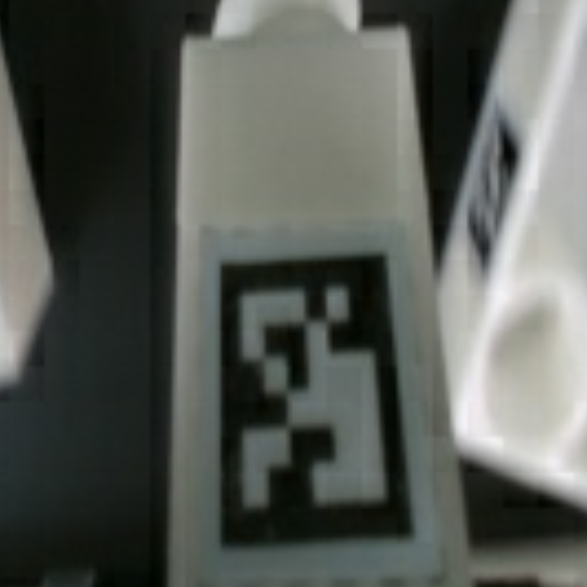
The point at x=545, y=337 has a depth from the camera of nineteen centimetres.
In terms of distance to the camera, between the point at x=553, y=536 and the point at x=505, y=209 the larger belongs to the point at x=553, y=536.
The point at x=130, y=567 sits twenty-two centimetres from the camera.
